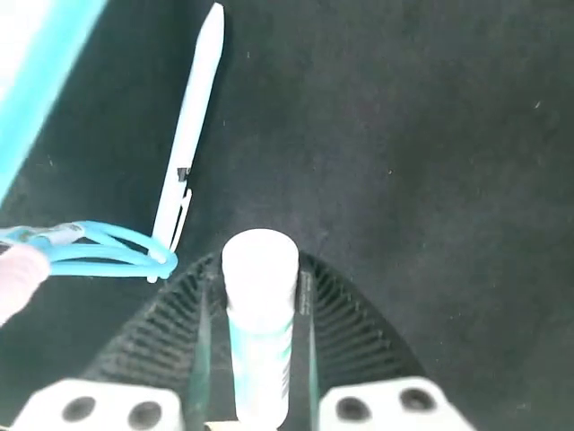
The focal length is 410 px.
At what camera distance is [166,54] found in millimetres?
195

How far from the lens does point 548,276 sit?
0.230m

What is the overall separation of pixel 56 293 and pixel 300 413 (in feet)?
0.571

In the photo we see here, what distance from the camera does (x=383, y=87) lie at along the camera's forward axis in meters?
0.198

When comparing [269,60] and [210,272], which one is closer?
[210,272]

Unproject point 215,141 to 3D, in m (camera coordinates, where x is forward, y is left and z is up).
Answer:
(0.209, 0.034, 0.037)

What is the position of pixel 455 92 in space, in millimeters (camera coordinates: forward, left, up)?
(198, -85, 58)

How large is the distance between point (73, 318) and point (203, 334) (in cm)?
18.7

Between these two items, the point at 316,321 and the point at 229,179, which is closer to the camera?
the point at 316,321

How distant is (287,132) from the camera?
0.207 meters

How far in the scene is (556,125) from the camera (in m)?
0.202

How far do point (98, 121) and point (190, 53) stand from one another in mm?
59

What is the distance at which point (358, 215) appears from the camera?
221 mm

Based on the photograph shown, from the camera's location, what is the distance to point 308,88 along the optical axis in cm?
19.9

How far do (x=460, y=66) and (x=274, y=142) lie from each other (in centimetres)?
9.6

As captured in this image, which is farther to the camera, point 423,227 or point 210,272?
point 423,227

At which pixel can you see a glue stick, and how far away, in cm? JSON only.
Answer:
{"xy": [259, 305], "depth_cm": 11.9}

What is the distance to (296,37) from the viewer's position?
191 mm
